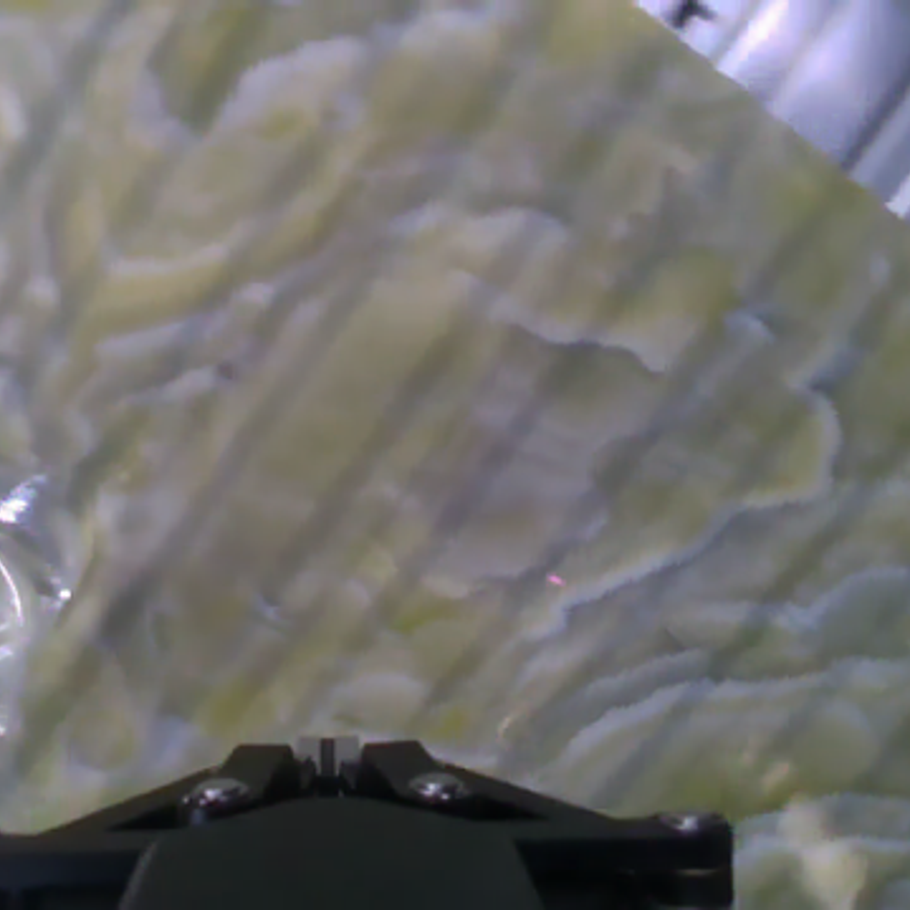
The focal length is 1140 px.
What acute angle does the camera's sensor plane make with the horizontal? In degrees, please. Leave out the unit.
15

